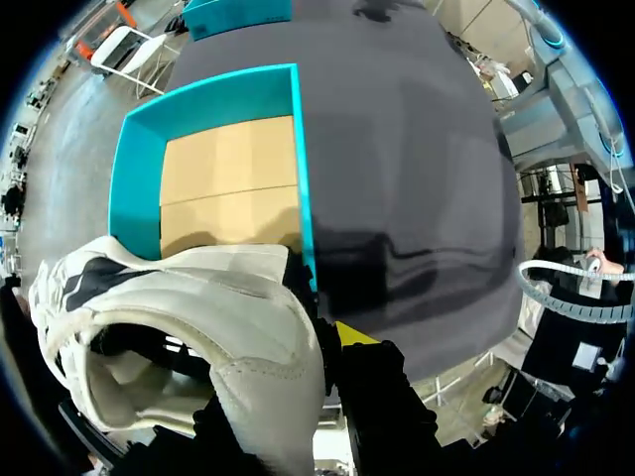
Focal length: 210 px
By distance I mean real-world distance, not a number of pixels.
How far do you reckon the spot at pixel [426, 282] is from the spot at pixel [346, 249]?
17.8 cm

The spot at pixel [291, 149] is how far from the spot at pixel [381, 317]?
35.0 cm

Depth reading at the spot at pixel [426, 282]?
37.0 cm

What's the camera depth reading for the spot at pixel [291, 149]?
34.4 cm

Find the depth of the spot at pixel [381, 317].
36.4 cm

